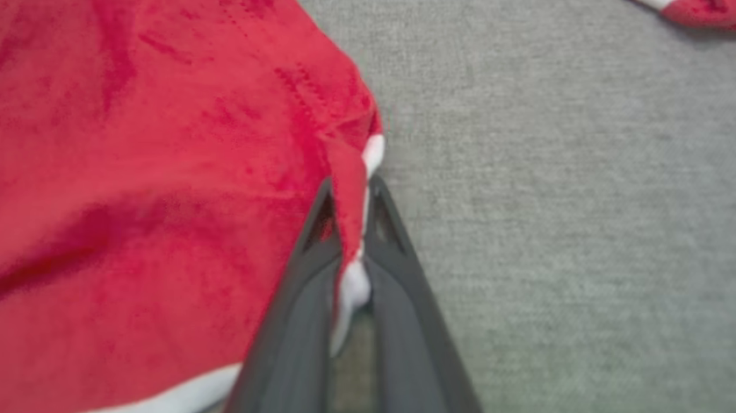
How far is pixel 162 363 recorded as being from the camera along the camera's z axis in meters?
0.08

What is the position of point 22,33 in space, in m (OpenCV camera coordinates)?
(-0.089, -0.044, 0.103)

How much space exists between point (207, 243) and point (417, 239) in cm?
4.5

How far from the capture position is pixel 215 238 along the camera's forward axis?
0.09 m

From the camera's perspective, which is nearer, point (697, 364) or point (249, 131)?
point (697, 364)

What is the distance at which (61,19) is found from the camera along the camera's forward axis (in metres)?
0.11

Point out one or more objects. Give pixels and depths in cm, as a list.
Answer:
- garment (18, 142): 10.0 cm

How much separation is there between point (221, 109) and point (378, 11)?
6.5 centimetres

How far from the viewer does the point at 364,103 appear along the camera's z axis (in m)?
0.11

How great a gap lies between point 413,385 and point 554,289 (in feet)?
0.14

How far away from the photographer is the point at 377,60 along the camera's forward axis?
4.96 inches

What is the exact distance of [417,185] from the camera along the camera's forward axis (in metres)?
0.10

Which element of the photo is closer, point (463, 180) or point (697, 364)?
point (697, 364)

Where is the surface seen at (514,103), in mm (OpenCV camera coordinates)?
(39, -28, 114)

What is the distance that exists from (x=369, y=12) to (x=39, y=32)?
0.10 meters

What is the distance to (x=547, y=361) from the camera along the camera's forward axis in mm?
84

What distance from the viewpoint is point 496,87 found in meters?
0.12
